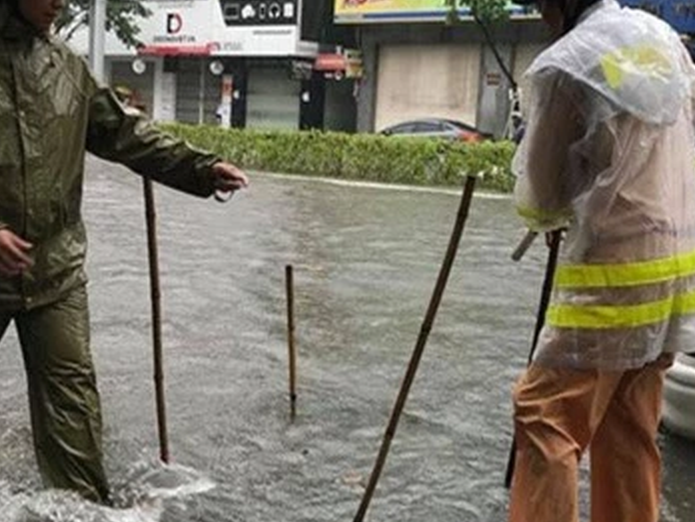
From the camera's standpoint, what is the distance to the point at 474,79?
33.6 metres

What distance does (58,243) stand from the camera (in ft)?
11.4

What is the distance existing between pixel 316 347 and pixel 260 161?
603 inches

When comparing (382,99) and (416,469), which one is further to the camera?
(382,99)

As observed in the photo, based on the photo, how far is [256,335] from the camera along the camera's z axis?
22.3 feet

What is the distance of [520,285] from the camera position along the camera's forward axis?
358 inches

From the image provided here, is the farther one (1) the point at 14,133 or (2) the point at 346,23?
(2) the point at 346,23

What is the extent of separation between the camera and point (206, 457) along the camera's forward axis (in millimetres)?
4498

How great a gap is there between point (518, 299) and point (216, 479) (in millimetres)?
4568

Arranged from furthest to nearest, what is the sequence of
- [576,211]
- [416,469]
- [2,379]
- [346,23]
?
[346,23], [2,379], [416,469], [576,211]

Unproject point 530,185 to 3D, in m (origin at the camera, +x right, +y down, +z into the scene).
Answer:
(0.50, -0.21, 3.17)

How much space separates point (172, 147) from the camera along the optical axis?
3.71 m

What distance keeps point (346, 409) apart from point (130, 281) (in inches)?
141

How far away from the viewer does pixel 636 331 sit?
124 inches

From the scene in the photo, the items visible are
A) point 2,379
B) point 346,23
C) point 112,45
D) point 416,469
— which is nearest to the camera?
point 416,469

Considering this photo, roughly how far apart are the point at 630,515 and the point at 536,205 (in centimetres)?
103

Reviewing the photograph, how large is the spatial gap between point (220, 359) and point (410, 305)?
2275 mm

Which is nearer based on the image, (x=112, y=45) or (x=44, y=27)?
(x=44, y=27)

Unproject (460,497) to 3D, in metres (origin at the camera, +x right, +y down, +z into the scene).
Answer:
(0.41, 0.86, 4.19)

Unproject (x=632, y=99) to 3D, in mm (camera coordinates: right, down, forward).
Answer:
(742, -424, 3006)

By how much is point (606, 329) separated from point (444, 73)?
31.9 metres

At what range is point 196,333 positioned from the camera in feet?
22.3

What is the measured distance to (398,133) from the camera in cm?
2436
